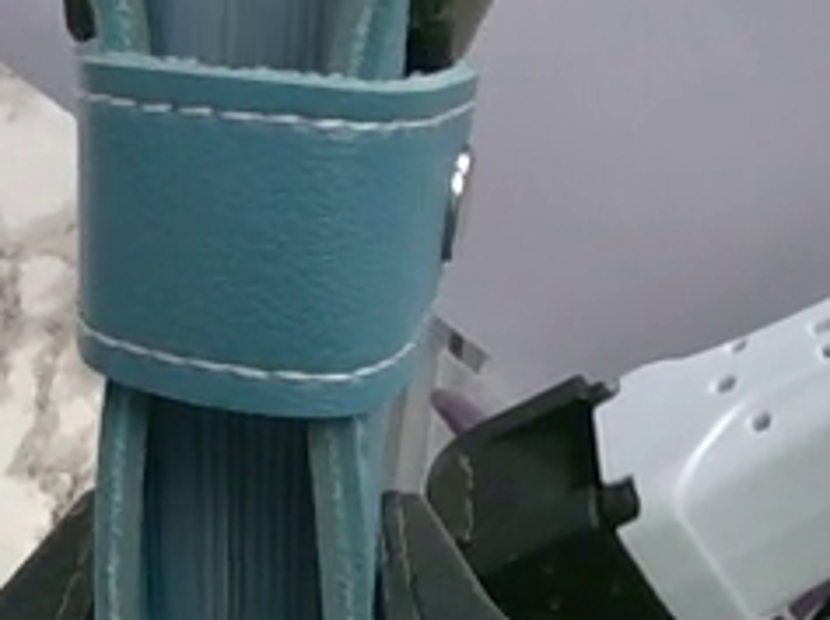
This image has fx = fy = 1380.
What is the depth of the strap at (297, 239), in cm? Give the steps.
Real span ≈ 2.6 cm
Opposite edges: (84, 231), (440, 246)
Span in pixels = √((440 - 84)² + (246 - 231)²) = 356 px
Distance from the camera = focal length × real span / span in pixels = 1380 × 2.6 / 356 = 10.1 cm
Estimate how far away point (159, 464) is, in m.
0.109
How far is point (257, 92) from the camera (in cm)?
9.1
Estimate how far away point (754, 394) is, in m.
0.342
